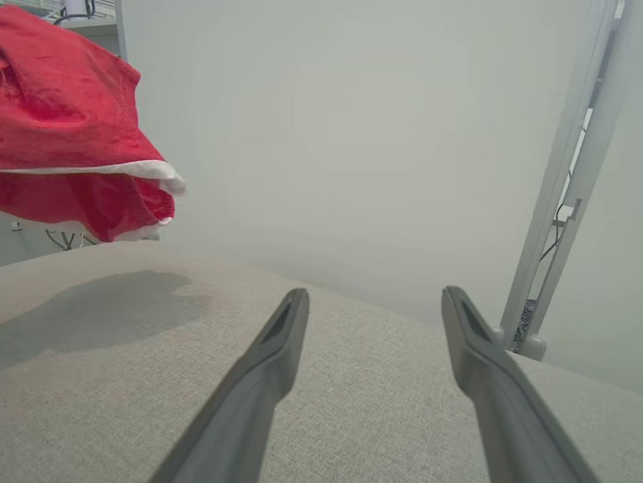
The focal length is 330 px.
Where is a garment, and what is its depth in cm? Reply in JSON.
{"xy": [49, 127], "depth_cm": 21.1}
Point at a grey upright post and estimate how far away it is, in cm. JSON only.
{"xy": [593, 154], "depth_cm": 49.6}
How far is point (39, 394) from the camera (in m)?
0.225
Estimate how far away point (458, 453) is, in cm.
22.0
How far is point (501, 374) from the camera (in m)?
0.073
